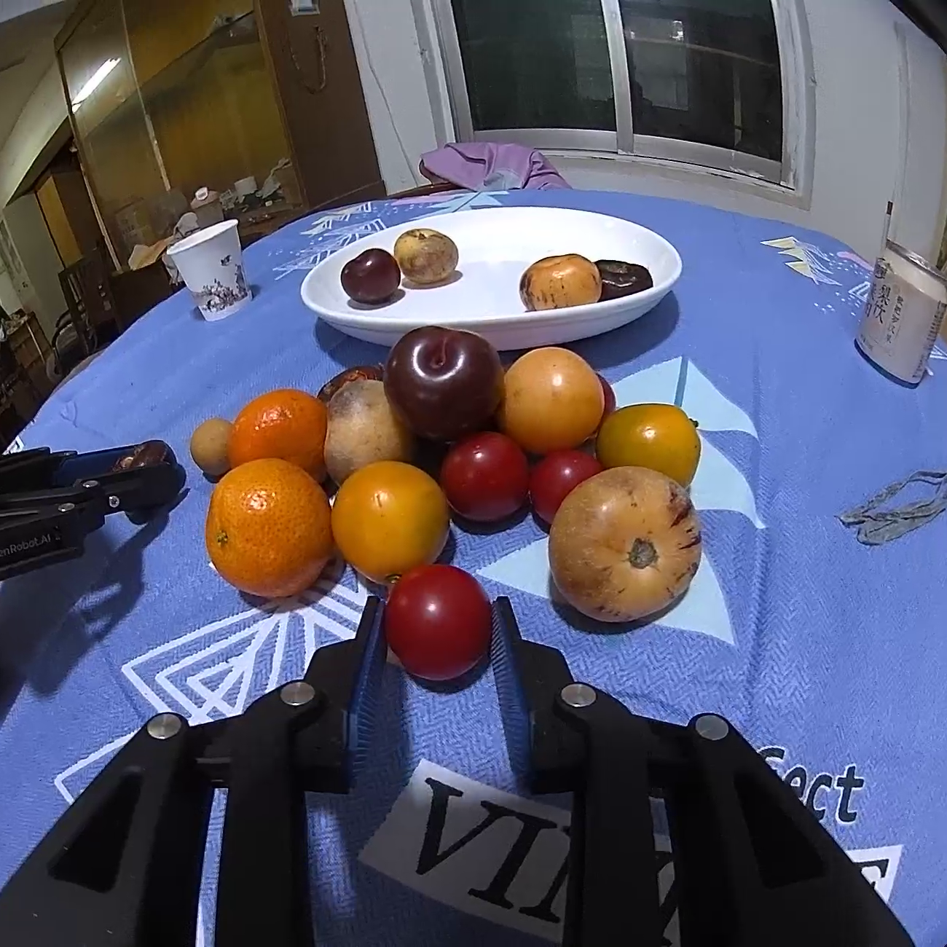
Reading this image like a line of English text, which would you reach first, the dark purple-brown fruit at (443,376) or the white paper cup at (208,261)? Answer in JSON.
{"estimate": "the white paper cup"}

If the image were displayed upside down on a monitor, which of the white paper cup or the orange speckled fruit at (269,517) would a viewer see further down the screen? Answer in JSON.
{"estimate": "the white paper cup"}

If a wiper moved rightward across the whole photo, which would it pass later, the dark purple-brown fruit at (443,376) or the white paper cup? Answer in JSON.
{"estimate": "the dark purple-brown fruit"}

Someone named the side of the small bright red tomato-like fruit at (438,626) that the orange speckled fruit at (269,517) is on and got it right. Which side did they name, left or right? Answer in JSON.
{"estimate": "left"}

To centre the orange speckled fruit at (269,517) in the next shot, should the wrist yaw right or left? Answer in JSON.
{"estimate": "left"}

